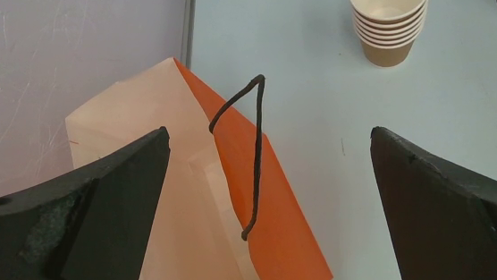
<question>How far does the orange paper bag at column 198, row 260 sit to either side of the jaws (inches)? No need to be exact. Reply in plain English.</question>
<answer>To line the gripper up with the orange paper bag at column 198, row 260, it needs to move 3 inches to the left.</answer>
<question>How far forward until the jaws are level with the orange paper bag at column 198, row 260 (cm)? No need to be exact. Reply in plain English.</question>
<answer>Only counting the approach direction, the orange paper bag at column 198, row 260 is forward of the fingertip plane by 2 centimeters.</answer>
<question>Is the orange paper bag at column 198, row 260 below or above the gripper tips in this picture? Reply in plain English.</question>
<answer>The orange paper bag at column 198, row 260 appears below the gripper tips in the picture.</answer>
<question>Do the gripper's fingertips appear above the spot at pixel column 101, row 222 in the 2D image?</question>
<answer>Yes.</answer>
